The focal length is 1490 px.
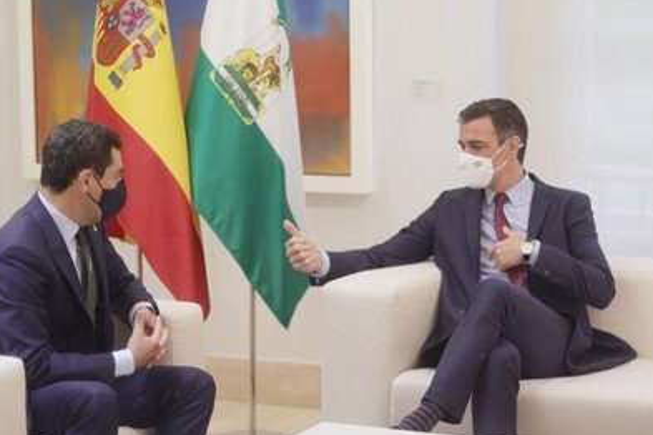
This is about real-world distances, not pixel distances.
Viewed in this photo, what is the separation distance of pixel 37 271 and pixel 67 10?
104 inches

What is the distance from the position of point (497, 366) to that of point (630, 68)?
173cm

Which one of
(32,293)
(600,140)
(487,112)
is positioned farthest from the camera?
(600,140)

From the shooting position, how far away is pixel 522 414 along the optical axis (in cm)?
421

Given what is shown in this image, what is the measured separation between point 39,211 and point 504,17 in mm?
2321

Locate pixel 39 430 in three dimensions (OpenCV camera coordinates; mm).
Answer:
(-716, 533, 3745)

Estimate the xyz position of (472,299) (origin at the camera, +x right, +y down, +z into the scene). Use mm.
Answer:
(430, 242, 4373)

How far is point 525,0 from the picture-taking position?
18.3 feet

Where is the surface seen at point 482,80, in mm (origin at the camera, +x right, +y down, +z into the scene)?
(581, -510, 5549)

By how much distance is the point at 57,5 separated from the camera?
6.26 metres

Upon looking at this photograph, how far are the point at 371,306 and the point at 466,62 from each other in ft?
5.12

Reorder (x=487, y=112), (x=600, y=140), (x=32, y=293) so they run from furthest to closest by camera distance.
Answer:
(x=600, y=140) → (x=487, y=112) → (x=32, y=293)

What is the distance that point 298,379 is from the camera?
597 centimetres

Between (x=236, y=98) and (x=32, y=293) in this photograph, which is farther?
(x=236, y=98)

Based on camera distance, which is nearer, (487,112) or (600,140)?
(487,112)

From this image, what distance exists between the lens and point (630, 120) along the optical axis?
5.45 meters

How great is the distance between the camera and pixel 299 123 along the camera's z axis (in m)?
5.87

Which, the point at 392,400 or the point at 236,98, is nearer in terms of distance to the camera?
the point at 392,400

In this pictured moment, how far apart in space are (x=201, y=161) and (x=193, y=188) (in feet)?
0.31

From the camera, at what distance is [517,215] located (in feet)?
15.2

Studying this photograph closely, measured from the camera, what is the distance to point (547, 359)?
433 centimetres

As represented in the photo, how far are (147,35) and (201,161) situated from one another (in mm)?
463

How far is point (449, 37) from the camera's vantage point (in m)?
5.59
